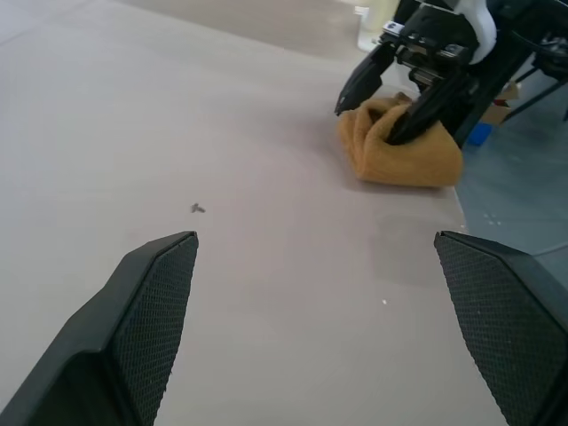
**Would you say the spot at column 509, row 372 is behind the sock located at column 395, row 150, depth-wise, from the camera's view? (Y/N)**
N

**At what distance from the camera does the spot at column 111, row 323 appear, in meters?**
Around 0.060 meters.

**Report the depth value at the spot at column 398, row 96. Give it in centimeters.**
Roughly 28.4 centimeters from the viewpoint.

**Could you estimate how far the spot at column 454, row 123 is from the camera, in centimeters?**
Approximately 29.4 centimeters.

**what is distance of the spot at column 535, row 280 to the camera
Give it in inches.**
Roughly 2.7 inches.

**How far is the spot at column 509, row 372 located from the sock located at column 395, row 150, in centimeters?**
Estimated: 19.6 centimeters.

